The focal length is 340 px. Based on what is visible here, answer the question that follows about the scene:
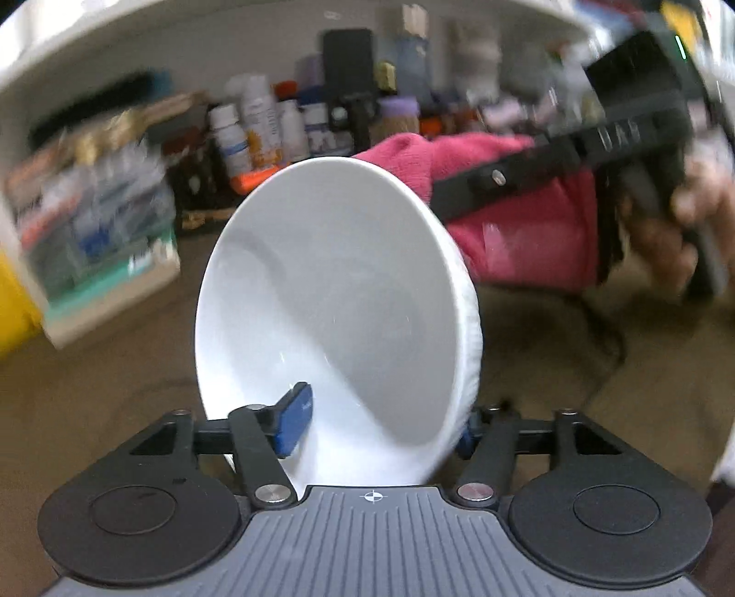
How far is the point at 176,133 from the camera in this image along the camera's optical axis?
28.9cm

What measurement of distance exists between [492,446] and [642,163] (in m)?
0.137

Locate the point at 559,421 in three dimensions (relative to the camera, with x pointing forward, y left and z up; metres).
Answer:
(0.088, -0.054, -0.031)

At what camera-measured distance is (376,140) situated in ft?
1.228

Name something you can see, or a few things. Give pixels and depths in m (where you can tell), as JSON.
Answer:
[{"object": "bowl", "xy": [340, 294]}, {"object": "bunched pink cloth", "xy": [528, 221], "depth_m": 0.142}]

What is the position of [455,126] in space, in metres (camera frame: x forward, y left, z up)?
(0.435, -0.113, 0.270)

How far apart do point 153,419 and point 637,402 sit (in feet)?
0.899

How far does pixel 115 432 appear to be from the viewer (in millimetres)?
150

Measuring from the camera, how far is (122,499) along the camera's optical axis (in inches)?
1.82

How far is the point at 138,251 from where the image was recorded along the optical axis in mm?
243

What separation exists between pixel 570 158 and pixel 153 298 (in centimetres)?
28.1

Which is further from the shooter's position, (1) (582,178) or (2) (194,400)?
(2) (194,400)

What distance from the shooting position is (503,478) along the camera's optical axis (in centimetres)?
6.5

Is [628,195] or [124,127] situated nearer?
[628,195]

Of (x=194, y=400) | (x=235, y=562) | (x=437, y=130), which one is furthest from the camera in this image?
(x=437, y=130)

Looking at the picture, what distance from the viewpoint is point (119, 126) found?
19.6cm

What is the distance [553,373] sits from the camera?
0.558 ft

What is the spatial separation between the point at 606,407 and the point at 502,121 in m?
0.404
